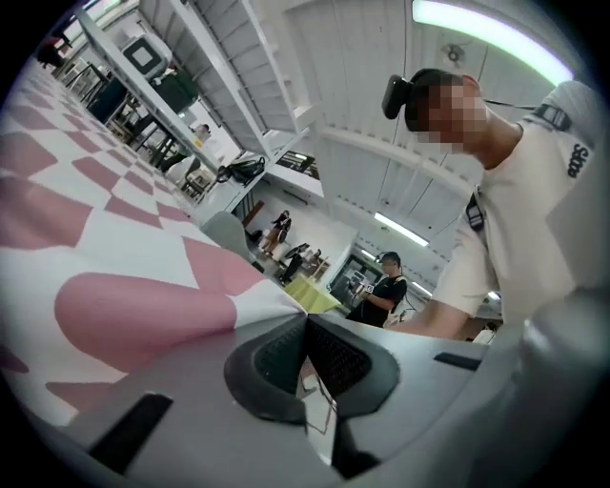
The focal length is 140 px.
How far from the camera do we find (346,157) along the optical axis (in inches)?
98.88

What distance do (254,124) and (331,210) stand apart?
3.685m

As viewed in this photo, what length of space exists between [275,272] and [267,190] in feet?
11.476

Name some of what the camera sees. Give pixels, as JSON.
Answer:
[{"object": "cloth", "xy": [123, 256]}]

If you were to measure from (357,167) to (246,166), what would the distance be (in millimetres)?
2249

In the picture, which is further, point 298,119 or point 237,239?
point 298,119

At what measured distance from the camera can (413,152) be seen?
1.522 metres

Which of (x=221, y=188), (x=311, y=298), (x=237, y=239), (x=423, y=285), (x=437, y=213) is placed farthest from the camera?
(x=423, y=285)

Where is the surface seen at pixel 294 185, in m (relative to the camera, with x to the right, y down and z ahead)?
(-0.329, -1.818, 4.444)

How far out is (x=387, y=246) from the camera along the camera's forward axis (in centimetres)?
429.4

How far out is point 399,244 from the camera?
3.675 metres

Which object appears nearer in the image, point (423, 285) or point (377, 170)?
point (377, 170)

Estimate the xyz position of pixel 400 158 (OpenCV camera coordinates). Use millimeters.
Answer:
(1301, -1124, 1572)

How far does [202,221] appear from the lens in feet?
3.581

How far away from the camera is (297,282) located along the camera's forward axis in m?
1.399

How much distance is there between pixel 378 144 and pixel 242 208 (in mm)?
4329

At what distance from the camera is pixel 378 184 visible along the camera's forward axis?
2.530m

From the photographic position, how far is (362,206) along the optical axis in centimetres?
350.7
